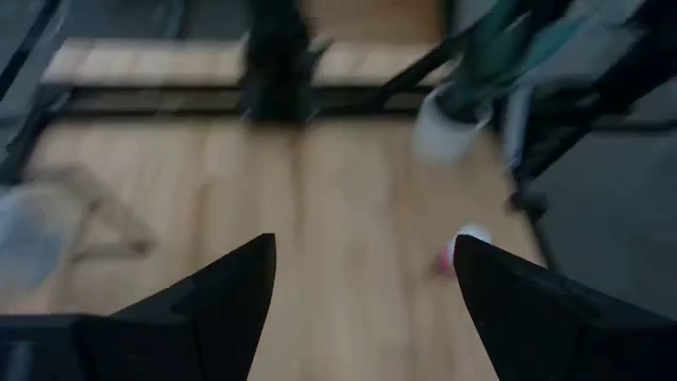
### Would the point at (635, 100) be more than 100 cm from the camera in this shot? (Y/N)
N

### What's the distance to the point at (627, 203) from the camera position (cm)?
155.3 cm

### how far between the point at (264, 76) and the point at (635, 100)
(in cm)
65.7 cm

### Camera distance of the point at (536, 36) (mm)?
385 mm

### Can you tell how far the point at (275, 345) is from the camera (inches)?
15.5 in

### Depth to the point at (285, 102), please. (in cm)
54.2 cm

